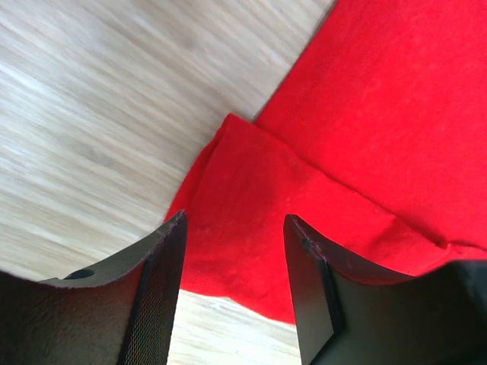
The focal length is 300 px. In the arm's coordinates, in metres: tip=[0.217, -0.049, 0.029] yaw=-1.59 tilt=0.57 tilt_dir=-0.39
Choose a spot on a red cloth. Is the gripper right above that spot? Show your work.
Red cloth: pixel (366, 146)
Going straight down, the gripper lands at: (229, 204)
Gap right in the picture ≈ 0.080 m
Gap up in the picture ≈ 0.031 m
Picture right, in the arm's axes = (cos(yaw), sin(yaw)) = (cos(-1.59), sin(-1.59)) = (-0.019, -1.000)
Picture up, in the arm's axes = (-sin(yaw), cos(yaw)) = (1.000, -0.019)
Move = gap right * picture right + gap up * picture up = 0.080 * (-0.019, -1.000) + 0.031 * (1.000, -0.019) = (0.029, -0.081) m
New position = tip + move = (0.217, -0.049) + (0.029, -0.081) = (0.246, -0.130) m
Distance to move = sqrt(0.029^2 + (-0.081)^2) = 0.086 m
Lined up (within 0.02 m)? 0.086 >= 0.02, so no
